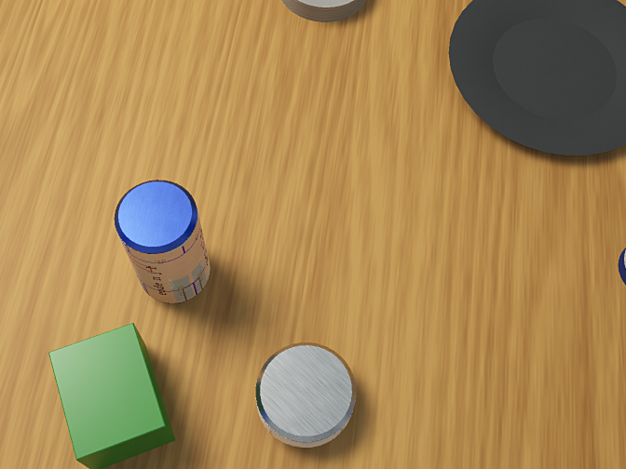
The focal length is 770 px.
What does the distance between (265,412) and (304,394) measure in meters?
0.036

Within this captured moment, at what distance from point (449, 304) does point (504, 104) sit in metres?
0.232

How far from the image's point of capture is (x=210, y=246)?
738 millimetres

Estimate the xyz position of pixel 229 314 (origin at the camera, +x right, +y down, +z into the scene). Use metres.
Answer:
(-0.077, 0.074, 0.710)

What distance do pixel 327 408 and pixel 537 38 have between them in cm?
48.2

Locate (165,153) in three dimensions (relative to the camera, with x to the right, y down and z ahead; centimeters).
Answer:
(-14.9, -8.2, 78.0)

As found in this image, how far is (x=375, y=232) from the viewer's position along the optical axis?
750 mm

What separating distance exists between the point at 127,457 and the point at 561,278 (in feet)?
1.402

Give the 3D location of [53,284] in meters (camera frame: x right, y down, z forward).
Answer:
(-0.240, 0.046, 0.717)

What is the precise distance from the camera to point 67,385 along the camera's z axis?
0.615 meters

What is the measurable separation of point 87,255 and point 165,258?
149mm

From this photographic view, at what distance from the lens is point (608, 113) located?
80.9 cm

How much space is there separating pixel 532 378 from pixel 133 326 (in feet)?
1.161

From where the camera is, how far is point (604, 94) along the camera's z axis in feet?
2.704

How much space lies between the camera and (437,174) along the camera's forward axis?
0.780m

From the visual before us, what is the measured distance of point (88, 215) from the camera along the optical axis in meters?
0.748

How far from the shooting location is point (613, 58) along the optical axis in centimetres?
84.5

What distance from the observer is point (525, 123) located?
31.39 inches
